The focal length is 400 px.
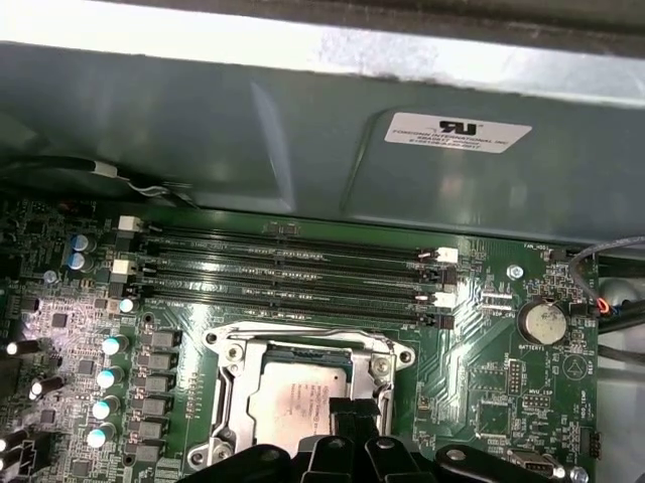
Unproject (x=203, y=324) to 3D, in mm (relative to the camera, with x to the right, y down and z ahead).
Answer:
(-58, 38, 193)

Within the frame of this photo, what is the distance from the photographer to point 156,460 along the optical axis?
181mm

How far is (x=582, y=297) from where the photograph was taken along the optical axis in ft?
0.653

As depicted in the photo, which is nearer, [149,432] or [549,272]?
[149,432]

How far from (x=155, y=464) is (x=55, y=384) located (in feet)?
0.197

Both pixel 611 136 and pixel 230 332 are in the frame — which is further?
pixel 230 332

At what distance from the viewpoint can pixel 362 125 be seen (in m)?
0.092

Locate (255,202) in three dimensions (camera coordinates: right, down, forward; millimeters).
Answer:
(-33, -22, 195)

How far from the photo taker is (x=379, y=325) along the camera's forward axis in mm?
195

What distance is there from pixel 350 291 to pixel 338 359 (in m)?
0.033

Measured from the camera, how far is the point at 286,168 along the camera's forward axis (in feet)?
0.434

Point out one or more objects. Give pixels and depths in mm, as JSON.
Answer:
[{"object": "cpu cover", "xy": [376, 355], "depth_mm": 189}, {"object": "round coin battery", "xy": [542, 322], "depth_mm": 191}]

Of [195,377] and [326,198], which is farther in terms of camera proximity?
[195,377]

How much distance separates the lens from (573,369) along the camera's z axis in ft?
0.640

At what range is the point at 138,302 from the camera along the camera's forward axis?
194 mm

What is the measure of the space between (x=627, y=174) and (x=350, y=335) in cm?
12.6

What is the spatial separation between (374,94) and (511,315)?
0.524 ft

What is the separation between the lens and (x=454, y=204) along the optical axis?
0.513 feet
